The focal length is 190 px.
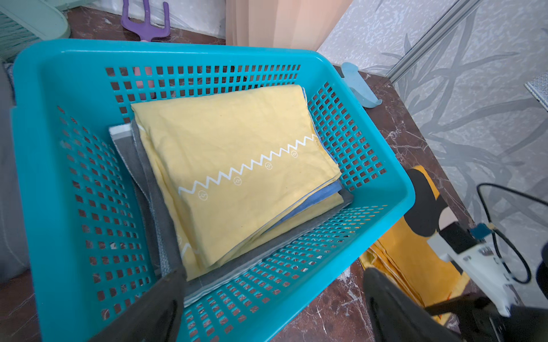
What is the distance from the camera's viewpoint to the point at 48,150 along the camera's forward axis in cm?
12.2

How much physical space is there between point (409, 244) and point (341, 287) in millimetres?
183

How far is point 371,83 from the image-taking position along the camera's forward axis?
59.5 cm

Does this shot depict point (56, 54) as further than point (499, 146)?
No

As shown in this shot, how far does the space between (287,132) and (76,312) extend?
0.855 feet

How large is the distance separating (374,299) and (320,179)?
8.02 inches

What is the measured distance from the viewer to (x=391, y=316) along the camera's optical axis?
0.235 feet

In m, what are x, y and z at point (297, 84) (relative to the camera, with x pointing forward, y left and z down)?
(0.335, -0.043, -0.140)

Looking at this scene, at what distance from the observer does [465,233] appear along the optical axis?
9.74 inches

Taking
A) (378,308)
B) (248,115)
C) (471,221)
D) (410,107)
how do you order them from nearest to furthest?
(378,308)
(248,115)
(471,221)
(410,107)

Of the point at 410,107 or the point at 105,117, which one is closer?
the point at 105,117

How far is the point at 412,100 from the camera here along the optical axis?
662mm

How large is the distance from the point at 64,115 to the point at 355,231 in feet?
0.918

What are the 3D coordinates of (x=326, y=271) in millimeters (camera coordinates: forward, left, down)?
(162, -45, 80)

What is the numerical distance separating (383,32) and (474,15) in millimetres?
227

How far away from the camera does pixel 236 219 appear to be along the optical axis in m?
0.212

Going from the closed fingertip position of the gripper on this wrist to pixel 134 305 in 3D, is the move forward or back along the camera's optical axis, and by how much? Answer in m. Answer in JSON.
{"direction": "back", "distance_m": 0.026}

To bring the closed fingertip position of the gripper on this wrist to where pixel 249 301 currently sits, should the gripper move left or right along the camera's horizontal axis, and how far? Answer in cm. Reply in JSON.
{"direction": "left", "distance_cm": 1.9}

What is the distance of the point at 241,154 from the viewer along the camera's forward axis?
0.813ft

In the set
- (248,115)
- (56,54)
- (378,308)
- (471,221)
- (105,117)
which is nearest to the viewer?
(378,308)

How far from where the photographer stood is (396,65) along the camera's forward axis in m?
0.674

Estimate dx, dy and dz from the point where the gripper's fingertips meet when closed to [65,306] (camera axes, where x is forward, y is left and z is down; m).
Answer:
(0.000, 0.104, 0.014)

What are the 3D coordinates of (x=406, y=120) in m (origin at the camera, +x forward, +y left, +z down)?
(0.583, -0.408, -0.139)

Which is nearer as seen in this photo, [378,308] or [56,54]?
[378,308]

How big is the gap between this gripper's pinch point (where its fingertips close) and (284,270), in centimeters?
9.9

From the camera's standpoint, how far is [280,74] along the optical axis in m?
0.304

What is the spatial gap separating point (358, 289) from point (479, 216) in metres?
0.515
